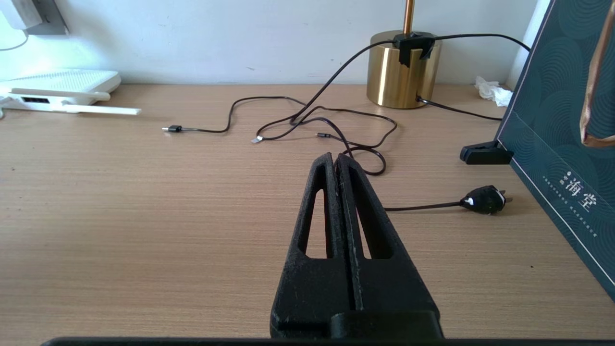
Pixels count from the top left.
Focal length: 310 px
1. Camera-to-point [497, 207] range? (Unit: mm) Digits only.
362
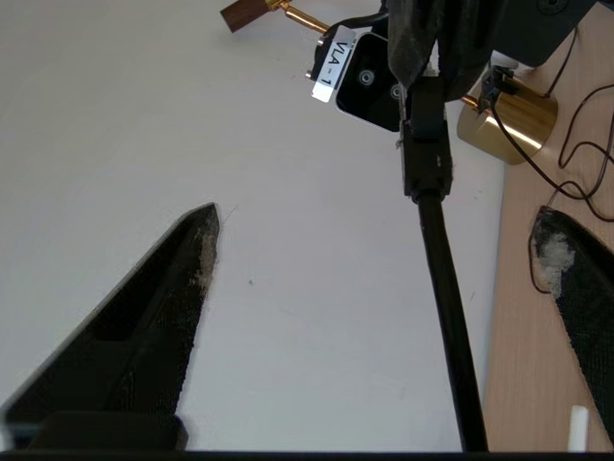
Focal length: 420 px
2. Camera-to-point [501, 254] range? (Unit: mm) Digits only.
618
